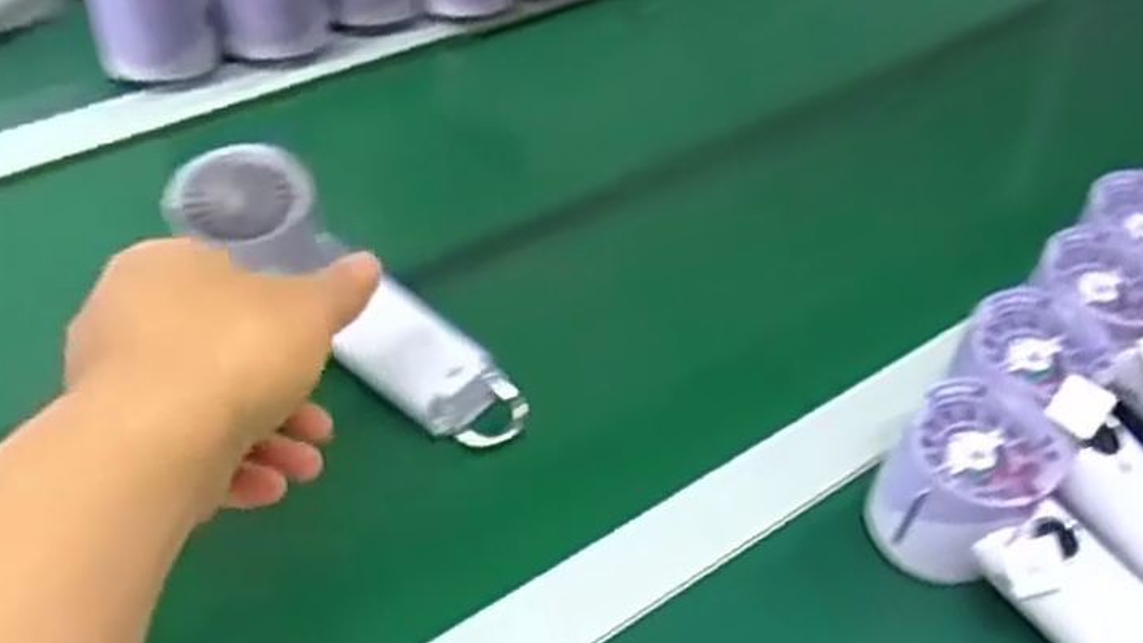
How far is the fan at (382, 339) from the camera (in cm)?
53.2
